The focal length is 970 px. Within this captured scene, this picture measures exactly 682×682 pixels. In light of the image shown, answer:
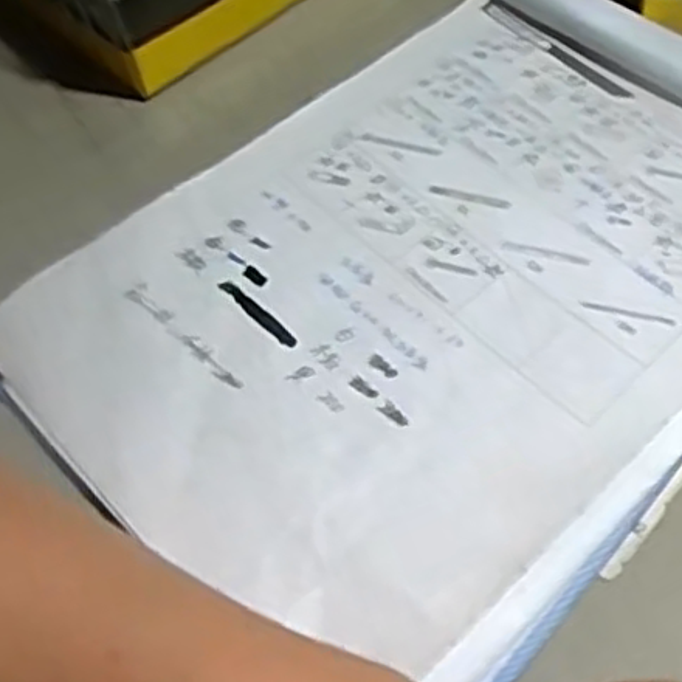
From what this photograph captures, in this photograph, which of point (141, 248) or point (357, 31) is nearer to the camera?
point (141, 248)

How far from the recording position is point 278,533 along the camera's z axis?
327 mm

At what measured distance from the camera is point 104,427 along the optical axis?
35.3cm

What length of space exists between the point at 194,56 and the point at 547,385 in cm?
22.9

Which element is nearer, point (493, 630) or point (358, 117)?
point (493, 630)

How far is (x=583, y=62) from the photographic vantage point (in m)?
0.425

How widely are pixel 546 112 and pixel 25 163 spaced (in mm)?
233

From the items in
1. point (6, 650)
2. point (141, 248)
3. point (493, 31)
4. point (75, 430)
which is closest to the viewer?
point (6, 650)

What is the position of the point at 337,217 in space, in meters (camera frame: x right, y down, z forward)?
(-0.001, -0.050, 0.394)

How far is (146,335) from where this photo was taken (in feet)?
1.212

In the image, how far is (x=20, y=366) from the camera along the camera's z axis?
1.227ft

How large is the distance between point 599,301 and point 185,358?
15.5cm

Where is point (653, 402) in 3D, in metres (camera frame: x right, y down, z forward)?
(0.110, 0.022, 0.333)

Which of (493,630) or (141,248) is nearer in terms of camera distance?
(493,630)

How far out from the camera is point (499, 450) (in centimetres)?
33.0

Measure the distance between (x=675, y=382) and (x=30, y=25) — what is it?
334 mm

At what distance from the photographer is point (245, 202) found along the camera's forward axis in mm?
399

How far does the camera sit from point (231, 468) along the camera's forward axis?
339 millimetres

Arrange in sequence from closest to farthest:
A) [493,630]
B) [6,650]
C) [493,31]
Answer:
1. [6,650]
2. [493,630]
3. [493,31]

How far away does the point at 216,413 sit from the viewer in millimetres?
352

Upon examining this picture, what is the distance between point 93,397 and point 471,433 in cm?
13.4

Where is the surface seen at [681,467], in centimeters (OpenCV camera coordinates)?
(11.7, 4.4, 32.7)

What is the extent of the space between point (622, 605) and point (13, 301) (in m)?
0.248
